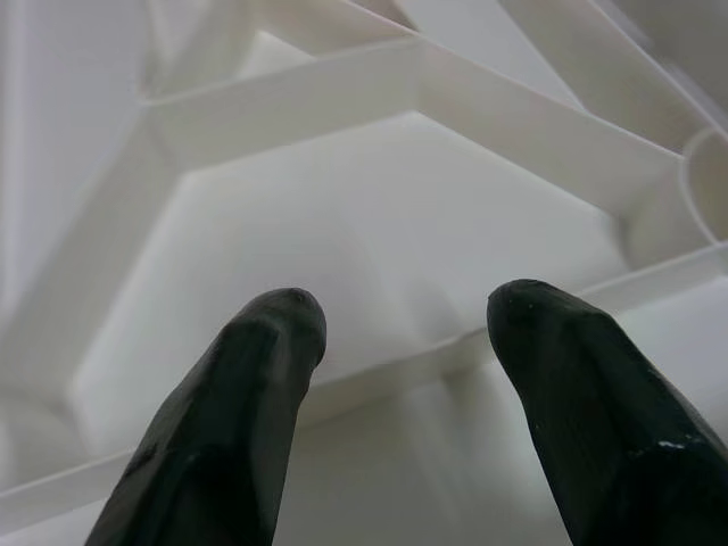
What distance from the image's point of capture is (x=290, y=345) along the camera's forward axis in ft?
0.26

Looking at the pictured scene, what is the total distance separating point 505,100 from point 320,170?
0.08 meters

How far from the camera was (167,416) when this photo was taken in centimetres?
6.4

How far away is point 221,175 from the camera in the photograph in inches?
7.34

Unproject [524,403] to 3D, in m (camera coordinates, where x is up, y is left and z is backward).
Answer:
(-0.026, -0.031, -0.090)

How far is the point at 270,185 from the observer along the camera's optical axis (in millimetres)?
182

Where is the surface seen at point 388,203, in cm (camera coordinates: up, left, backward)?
(2.6, -0.8, -17.4)

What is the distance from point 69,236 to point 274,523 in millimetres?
123

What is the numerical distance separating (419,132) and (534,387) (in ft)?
0.44

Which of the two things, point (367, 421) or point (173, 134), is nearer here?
point (367, 421)

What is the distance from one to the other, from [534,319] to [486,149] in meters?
0.12

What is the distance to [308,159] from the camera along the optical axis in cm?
18.7

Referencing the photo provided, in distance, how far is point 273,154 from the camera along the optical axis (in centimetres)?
18.9

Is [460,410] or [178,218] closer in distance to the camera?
[460,410]

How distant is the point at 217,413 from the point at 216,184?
14.0 cm

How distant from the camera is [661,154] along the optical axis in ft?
0.51

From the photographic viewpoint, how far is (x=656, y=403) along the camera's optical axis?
60 mm

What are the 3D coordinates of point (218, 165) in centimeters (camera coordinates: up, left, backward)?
(4.3, 6.1, -18.8)

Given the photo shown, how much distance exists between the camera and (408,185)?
178 millimetres

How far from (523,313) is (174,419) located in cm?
6.2

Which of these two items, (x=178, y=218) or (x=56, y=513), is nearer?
(x=56, y=513)
